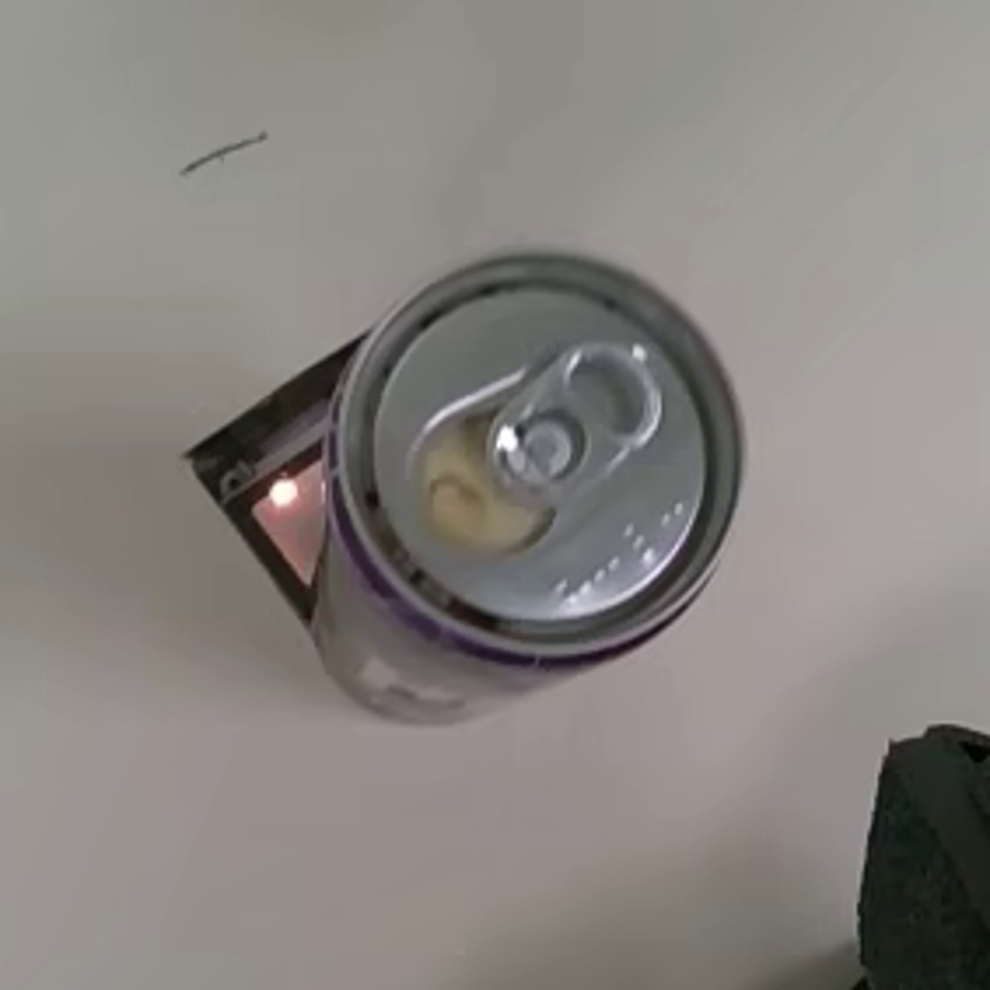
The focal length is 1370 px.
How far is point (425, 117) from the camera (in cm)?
33.8
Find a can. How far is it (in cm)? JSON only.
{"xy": [529, 439], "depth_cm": 18.1}
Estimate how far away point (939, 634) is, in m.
0.344
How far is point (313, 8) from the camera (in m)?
0.336
